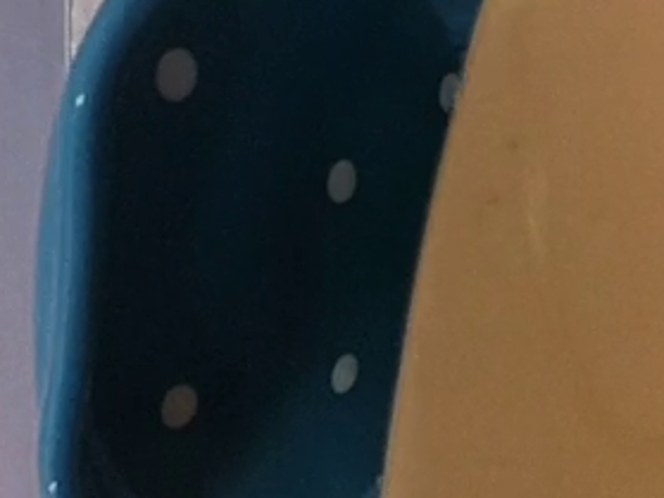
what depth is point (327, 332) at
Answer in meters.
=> I'd say 0.145 m.
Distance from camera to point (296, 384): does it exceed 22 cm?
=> No
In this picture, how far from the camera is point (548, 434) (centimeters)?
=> Its depth is about 6.7 cm.
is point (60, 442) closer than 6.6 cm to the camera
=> No
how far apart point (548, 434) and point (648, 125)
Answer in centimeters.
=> Best guess: 2.7 cm.
